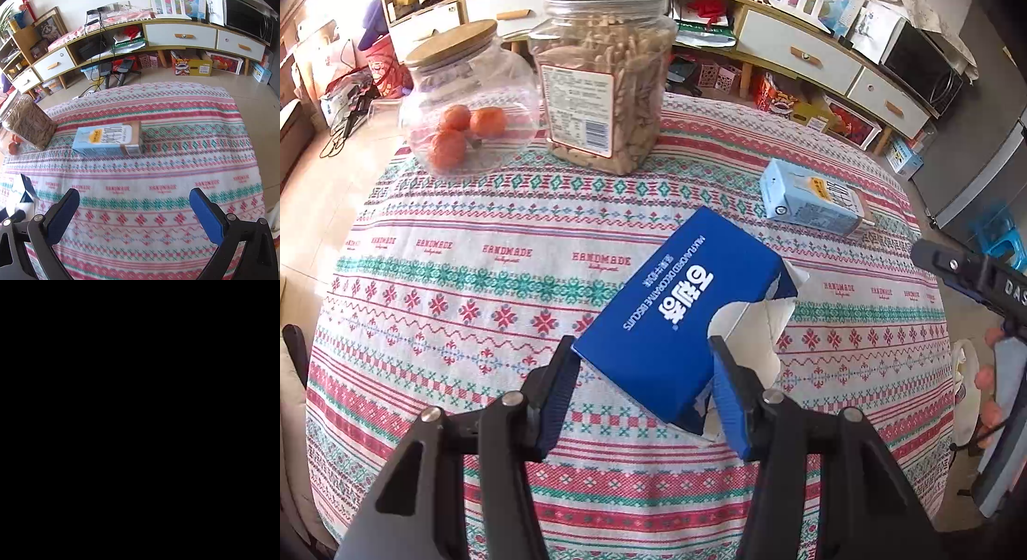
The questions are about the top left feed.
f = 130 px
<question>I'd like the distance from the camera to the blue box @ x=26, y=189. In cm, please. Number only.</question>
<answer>12.7</answer>
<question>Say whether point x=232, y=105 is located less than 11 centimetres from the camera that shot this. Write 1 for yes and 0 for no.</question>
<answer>0</answer>
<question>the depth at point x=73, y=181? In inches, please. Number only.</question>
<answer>8.5</answer>
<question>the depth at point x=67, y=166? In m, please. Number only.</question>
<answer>0.232</answer>
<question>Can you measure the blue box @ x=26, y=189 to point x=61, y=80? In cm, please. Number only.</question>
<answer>115.8</answer>
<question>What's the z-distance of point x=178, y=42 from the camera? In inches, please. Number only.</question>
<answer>26.9</answer>
